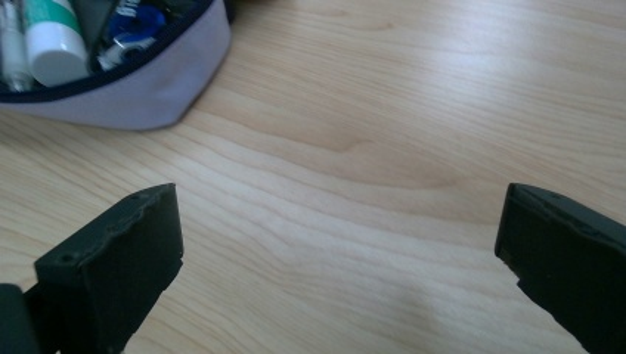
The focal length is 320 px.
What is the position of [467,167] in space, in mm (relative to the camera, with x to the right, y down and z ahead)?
(77, -5, 159)

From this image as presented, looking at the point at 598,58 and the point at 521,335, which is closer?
the point at 521,335

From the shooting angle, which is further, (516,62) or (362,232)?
(516,62)

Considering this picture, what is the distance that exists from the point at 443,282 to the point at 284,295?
6.6 centimetres

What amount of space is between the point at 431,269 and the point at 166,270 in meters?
0.104

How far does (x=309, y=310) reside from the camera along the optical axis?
0.421 feet

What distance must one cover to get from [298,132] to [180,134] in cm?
6.3

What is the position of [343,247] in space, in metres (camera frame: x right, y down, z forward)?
(0.014, 0.031, 0.141)

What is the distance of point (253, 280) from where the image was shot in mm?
134

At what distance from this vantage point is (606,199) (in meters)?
0.149

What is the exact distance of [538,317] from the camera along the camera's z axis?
12.6 cm

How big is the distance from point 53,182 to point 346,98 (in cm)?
15.8

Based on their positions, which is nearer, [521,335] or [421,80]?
[521,335]

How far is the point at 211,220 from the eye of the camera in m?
0.148

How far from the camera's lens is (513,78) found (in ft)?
0.617

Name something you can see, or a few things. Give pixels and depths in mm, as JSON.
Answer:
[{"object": "case", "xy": [146, 89], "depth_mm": 151}]

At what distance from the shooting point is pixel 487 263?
13.6cm

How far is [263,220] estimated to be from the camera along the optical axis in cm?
14.7
